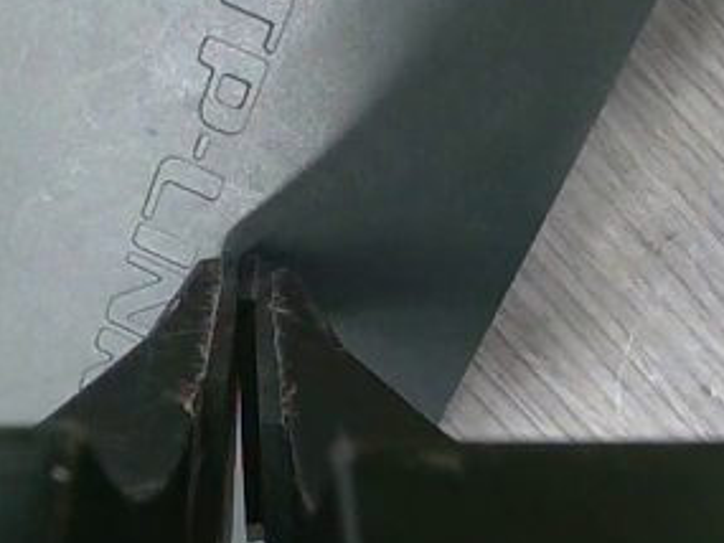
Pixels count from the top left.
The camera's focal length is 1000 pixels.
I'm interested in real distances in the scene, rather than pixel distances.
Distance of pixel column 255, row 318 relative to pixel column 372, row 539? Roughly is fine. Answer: About 0.08 m
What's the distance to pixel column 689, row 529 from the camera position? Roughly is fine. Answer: About 0.03 m
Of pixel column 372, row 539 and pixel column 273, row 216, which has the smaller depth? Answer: Pixel column 372, row 539
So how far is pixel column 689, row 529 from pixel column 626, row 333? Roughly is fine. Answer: About 0.14 m
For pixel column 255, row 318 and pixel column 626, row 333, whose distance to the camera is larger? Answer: Pixel column 626, row 333
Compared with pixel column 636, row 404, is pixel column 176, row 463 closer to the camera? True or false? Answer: True
